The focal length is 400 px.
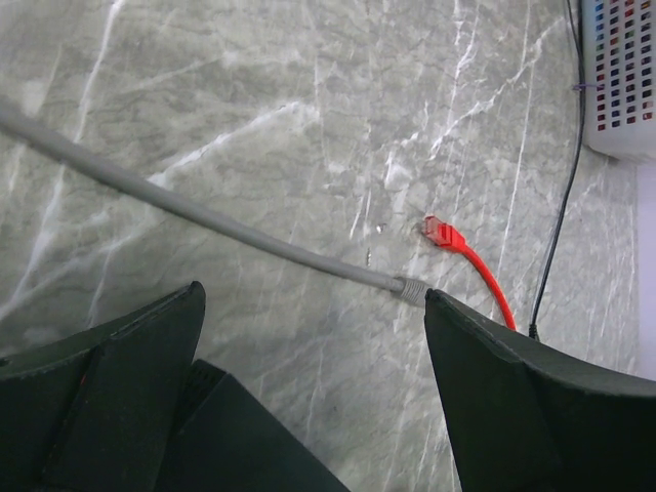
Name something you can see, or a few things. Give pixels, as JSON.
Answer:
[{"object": "grey cable", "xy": [185, 208]}]

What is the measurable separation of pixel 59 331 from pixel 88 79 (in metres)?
0.082

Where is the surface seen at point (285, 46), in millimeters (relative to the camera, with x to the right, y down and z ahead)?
(-19, -92, 182)

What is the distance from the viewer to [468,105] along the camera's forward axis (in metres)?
0.285

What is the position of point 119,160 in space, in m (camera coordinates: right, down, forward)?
(-0.071, -0.030, 0.136)

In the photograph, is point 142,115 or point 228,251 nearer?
point 142,115

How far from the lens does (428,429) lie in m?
0.250

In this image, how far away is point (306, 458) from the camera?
0.155 m

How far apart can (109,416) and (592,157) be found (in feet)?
1.779

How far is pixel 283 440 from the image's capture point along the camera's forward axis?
14.9cm

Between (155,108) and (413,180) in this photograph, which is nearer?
(155,108)

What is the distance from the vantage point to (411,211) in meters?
0.240

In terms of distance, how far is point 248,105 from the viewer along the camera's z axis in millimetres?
169

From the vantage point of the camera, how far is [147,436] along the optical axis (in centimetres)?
10.7

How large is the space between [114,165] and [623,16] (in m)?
0.492

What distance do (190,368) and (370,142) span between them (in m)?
0.144

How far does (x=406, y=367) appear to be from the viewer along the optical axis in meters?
0.236

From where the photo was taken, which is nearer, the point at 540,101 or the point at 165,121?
the point at 165,121
